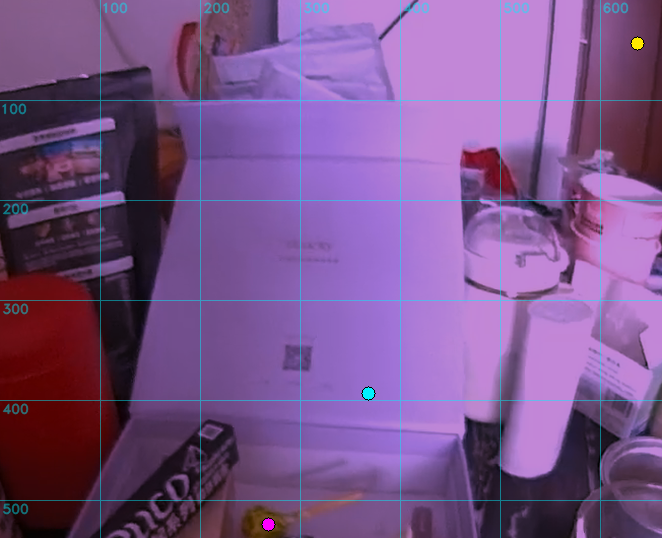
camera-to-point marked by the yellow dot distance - 332.9 centimetres.
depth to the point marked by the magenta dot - 35.4 centimetres.
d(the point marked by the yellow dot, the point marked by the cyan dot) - 376.4 centimetres.
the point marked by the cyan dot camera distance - 40.0 centimetres.
